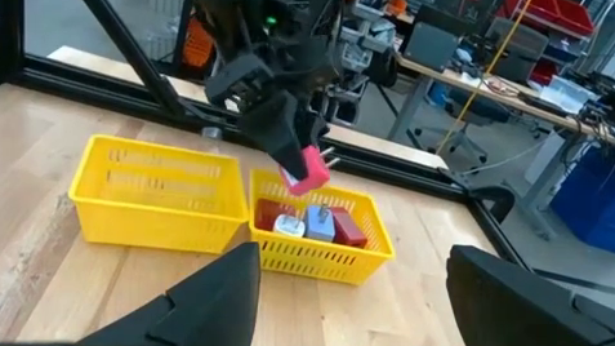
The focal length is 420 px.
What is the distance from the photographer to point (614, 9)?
4.343m

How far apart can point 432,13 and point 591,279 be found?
1820 mm

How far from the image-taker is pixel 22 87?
55.5cm

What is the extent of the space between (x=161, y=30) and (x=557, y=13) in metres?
3.689

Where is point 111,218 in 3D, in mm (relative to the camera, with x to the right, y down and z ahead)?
(-167, 39, 355)

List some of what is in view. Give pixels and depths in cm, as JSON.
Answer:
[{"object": "tray", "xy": [161, 195], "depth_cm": 46.1}]

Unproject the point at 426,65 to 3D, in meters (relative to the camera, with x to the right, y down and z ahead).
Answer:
(0.599, -0.542, 2.122)

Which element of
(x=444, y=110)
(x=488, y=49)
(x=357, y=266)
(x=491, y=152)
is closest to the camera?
(x=357, y=266)

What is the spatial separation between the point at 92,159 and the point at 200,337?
388mm

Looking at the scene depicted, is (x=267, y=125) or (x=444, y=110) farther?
(x=444, y=110)

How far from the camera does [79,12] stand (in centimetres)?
292.3

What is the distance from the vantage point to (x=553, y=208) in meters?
3.086

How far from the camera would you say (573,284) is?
2.301m

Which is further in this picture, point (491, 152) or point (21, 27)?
point (491, 152)

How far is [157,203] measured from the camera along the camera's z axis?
0.449 m

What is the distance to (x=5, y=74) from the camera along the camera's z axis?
54.4cm

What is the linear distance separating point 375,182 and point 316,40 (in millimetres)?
322

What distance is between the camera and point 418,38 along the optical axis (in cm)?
205.4
